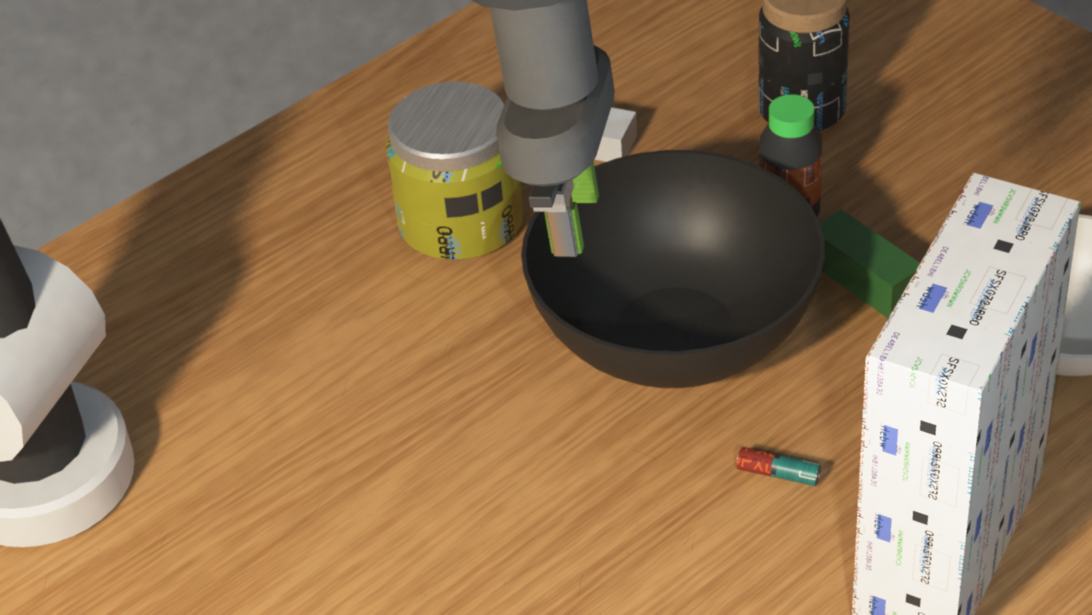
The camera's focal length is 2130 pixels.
The picture puts the block near (865,262) at a depth of 1.40m.
The spot at (35,596) appears at a camera distance of 1.28m.
The estimated distance from the block near (865,262) to the spot at (78,381) is 0.53m.
The z-distance from the camera to the spot at (819,246) is 1.35m.
Measured point to point, the jar near (452,172) and the spot at (533,605) are 0.32m apart.
The camera depth at the bottle near (794,147) is 1.43m.
